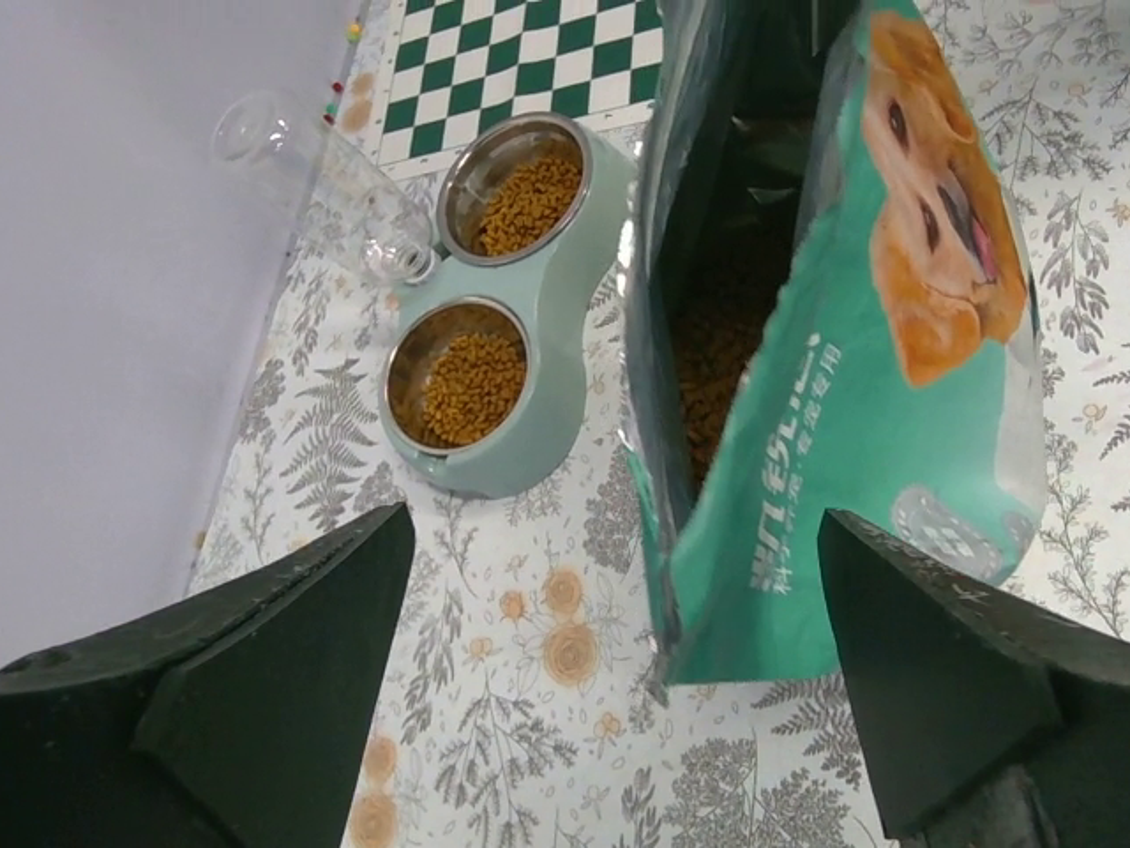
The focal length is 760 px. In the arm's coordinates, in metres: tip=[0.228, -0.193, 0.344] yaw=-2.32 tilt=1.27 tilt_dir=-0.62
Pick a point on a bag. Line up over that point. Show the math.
Bag: at (881, 428)
Where the gripper would land: (845, 661)
Offset right in the picture ≈ 0.049 m
Offset up in the picture ≈ 0.039 m
Picture right, in the arm's axes = (cos(yaw), sin(yaw)) = (cos(-2.32), sin(-2.32)) = (-0.681, -0.732)
Picture up, in the arm's axes = (-sin(yaw), cos(yaw)) = (0.732, -0.681)
Move = offset right × picture right + offset up × picture up = 0.049 × (-0.681, -0.732) + 0.039 × (0.732, -0.681) = (-0.005, -0.062) m
Target = tip + move = (0.228, -0.193) + (-0.005, -0.062) = (0.223, -0.255) m
Length of the move = √((-0.005)² + (-0.062)²) = 0.062 m
Lined up before the move (within 0.02 m)? 0.062 ≥ 0.02, so no
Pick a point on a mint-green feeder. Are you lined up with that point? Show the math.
Mint-green feeder: at (512, 295)
Where the gripper would land: (845, 661)
Offset right in the picture ≈ -0.197 m
Offset up in the picture ≈ 0.251 m
Picture right, in the arm's axes = (cos(yaw), sin(yaw)) = (cos(-2.32), sin(-2.32)) = (-0.681, -0.732)
Picture up, in the arm's axes = (-sin(yaw), cos(yaw)) = (0.732, -0.681)
Move = offset right × picture right + offset up × picture up = -0.197 × (-0.681, -0.732) + 0.251 × (0.732, -0.681) = (0.318, -0.027) m
Target = tip + move = (0.228, -0.193) + (0.318, -0.027) = (0.546, -0.220) m
Length of the move = √(0.318² + (-0.027)²) = 0.319 m
Lined up (within 0.02 m)? 0.319 ≥ 0.02, so no
